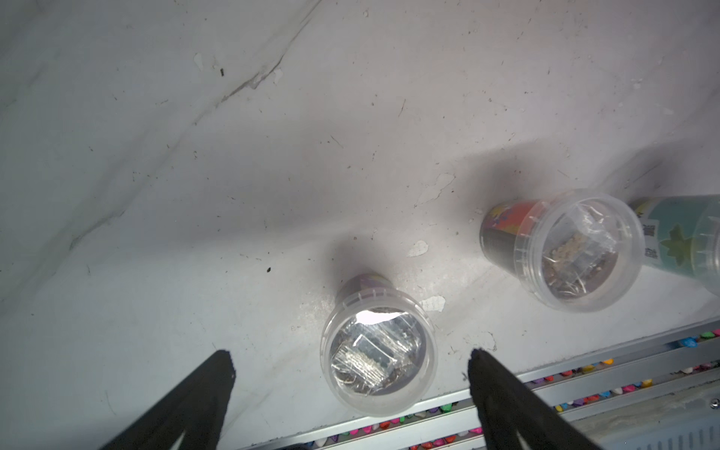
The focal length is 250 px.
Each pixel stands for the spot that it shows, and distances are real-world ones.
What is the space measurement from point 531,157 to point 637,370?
0.726 feet

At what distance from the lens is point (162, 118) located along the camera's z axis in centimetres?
18.3

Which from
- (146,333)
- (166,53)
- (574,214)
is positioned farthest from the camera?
(146,333)

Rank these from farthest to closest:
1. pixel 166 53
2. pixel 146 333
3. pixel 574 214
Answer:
pixel 146 333, pixel 166 53, pixel 574 214

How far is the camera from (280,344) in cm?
20.8

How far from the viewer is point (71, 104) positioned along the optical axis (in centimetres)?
17.8

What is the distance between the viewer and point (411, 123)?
7.66 inches

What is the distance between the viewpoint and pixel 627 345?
23.5 centimetres

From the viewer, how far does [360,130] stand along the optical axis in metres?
0.193

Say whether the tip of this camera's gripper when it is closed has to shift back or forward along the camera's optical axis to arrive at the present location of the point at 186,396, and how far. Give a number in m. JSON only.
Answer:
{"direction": "back", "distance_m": 0.025}

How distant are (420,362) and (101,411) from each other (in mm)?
259

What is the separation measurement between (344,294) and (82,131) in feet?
0.719

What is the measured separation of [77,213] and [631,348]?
0.480m

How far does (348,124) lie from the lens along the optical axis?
19.2 cm

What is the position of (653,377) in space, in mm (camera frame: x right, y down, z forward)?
(285, 139, 241)

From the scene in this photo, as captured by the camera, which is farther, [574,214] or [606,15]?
[606,15]

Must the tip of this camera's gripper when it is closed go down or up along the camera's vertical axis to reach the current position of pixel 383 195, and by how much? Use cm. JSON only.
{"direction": "up", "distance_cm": 7.0}

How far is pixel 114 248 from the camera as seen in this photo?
7.50 inches

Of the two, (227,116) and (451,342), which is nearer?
(227,116)

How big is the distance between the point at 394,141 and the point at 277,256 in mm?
124

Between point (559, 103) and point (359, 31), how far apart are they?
0.543 feet

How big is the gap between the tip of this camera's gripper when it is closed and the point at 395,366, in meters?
0.069

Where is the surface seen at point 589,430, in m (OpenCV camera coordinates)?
(0.225, 0.187, 0.242)

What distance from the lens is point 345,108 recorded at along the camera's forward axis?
0.190 metres

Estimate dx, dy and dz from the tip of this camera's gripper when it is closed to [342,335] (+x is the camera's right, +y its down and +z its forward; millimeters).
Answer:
(-7, 11, 51)

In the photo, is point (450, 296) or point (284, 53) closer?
point (284, 53)

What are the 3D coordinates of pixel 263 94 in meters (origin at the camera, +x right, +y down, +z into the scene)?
(-0.066, -0.087, 0.185)
